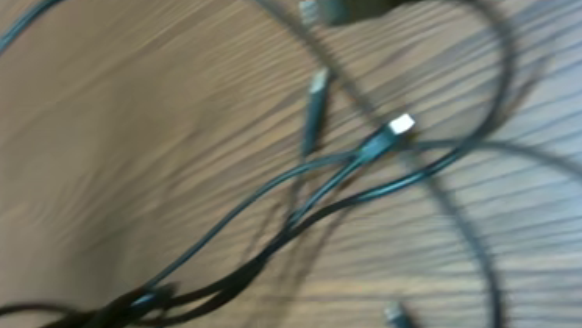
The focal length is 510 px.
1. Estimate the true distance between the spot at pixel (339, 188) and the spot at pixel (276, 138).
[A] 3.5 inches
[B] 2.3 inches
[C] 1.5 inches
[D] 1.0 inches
[B]
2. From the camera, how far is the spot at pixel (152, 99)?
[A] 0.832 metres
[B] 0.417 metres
[B]
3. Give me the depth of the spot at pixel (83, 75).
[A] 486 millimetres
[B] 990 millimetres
[A]
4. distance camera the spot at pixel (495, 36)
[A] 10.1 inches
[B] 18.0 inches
[A]
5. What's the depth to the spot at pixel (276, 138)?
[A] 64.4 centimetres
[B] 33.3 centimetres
[B]
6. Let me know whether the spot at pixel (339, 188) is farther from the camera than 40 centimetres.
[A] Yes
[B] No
[B]
